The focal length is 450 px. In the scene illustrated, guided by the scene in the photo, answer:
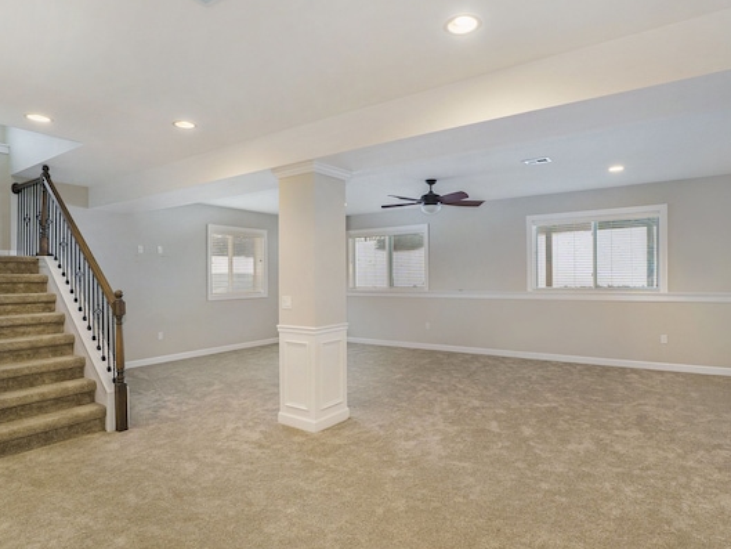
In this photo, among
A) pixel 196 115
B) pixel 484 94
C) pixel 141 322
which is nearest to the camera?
pixel 484 94

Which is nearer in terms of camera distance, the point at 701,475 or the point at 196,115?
the point at 701,475

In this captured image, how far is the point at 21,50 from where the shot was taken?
2614 millimetres

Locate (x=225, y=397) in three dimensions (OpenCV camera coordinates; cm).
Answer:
(-151, 134, 500)

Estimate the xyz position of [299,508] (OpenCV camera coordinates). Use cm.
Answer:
(-38, 134, 262)

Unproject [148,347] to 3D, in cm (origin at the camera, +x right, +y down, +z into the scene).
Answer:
(-321, 109, 686)

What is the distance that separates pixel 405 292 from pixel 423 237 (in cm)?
108

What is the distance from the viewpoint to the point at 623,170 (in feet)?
17.5

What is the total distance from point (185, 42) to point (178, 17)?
0.81 ft

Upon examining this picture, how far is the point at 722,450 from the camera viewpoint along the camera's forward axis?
3.29m

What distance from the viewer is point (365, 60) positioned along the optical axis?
8.75 feet

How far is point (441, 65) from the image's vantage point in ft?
8.89

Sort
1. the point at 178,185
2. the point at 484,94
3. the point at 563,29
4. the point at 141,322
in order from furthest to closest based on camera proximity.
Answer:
the point at 141,322, the point at 178,185, the point at 484,94, the point at 563,29

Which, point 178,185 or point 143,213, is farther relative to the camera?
point 143,213

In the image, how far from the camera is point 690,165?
5.09 m

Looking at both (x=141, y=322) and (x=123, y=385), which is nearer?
(x=123, y=385)

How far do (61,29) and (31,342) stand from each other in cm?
296

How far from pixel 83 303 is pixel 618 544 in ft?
16.2

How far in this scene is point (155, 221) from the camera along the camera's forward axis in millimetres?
6968

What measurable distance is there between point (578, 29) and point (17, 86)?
3.49 metres

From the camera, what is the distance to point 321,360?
3.98 meters

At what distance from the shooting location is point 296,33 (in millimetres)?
2402

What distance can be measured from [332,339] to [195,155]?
7.91 ft
